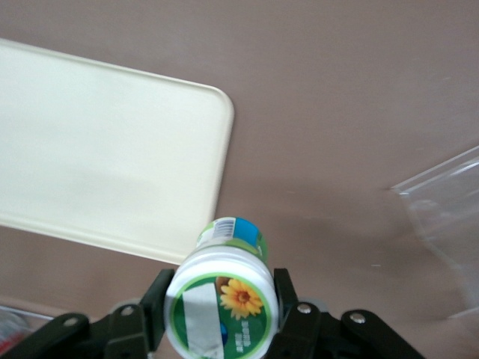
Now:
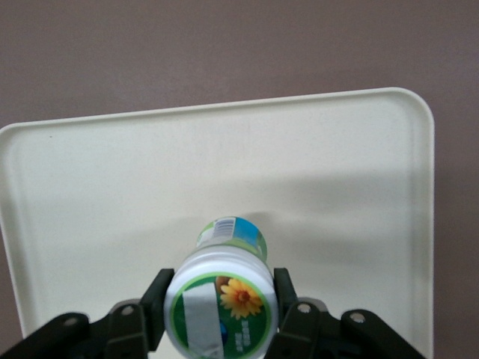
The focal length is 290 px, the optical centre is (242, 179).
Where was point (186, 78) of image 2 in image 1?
[100, 42]
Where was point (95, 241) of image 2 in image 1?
[19, 128]
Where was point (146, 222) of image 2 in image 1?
[55, 126]
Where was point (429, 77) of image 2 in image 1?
[244, 88]
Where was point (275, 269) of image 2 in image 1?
on the gripper
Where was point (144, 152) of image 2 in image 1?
[63, 80]
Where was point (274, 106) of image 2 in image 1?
[149, 77]
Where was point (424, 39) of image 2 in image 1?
[246, 64]
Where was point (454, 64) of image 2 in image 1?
[260, 85]
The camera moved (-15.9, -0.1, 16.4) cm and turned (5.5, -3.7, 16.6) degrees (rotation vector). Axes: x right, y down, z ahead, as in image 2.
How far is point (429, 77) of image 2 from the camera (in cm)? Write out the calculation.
In image 1: (244, 88)
Lens distortion: small
With the camera's turn undone = (244, 88) rotated by (-5.5, 3.7, -16.6) degrees = (241, 118)
Parallax in x = 241 - 429 = -188 px
Pixels from centre = 241 - 242 = -1 px
Depth = (focal length * move right - pixels from centre * move ahead) / parallax = (290 * (-15.9) - (-1) * 16.4) / (-188) = (-4611 - (-16.4)) / (-188) = -4594.6 / (-188) = 24.4 cm
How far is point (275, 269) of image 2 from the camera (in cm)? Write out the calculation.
In image 1: it moves with the camera, so can't triangulate
Depth by eye ≈ 14.3 cm
